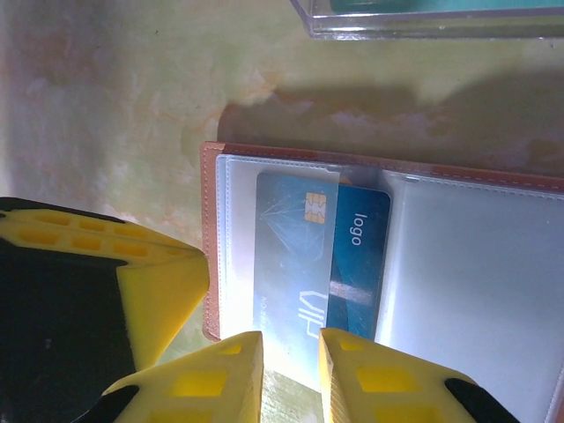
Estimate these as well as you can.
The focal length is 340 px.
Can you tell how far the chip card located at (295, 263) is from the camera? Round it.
5 in
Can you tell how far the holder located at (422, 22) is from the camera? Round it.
4 in
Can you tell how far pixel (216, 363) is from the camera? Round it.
3 in
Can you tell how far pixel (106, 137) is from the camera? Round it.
8 in
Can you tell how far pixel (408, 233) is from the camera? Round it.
4 in
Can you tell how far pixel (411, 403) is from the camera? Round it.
2 in
